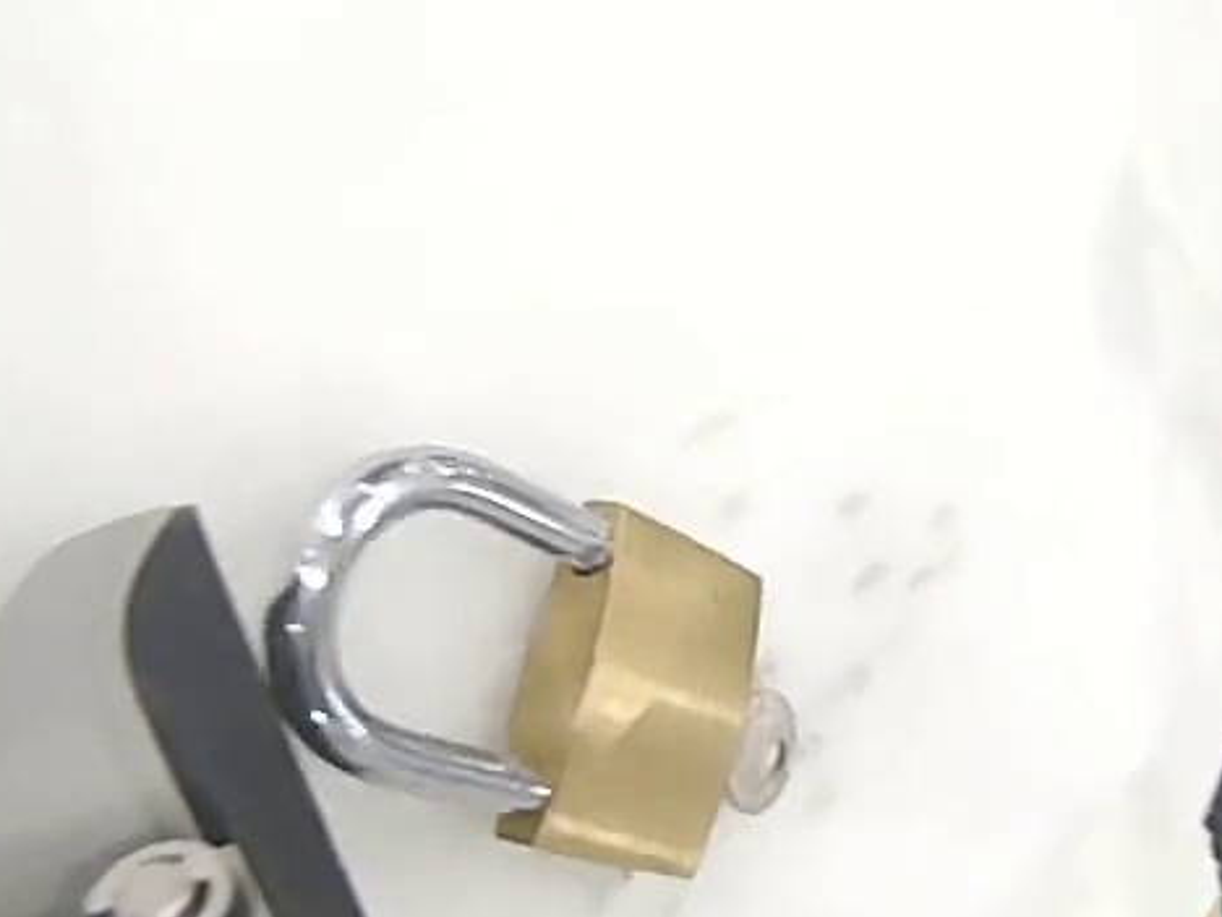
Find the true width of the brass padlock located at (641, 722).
1.6 inches

